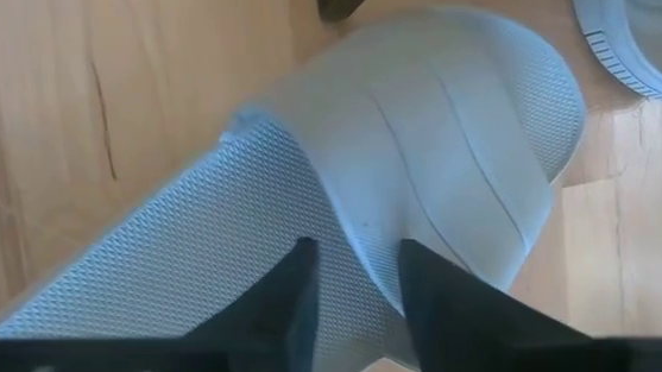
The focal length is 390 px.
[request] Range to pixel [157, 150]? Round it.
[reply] The depth is 0.13 m.
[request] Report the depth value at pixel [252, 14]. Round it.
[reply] Depth: 0.14 m.
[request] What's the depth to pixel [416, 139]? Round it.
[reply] Approximately 0.12 m.
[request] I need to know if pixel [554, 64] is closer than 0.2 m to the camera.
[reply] yes
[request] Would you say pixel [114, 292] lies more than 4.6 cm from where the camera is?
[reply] yes
